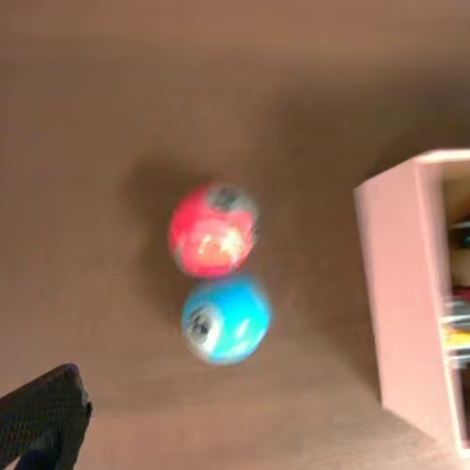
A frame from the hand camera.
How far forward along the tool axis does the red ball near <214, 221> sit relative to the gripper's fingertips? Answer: 0.180 m more.
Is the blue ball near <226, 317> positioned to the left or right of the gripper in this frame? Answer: The blue ball near <226, 317>? left.
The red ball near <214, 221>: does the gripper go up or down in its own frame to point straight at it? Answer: Move the gripper down.
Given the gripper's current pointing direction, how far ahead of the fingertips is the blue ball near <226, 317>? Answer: Around 0.149 m to go.
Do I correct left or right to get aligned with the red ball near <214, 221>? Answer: The answer is left.
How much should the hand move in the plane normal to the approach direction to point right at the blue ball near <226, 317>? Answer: You'd move 0.041 m left and 0.094 m down.
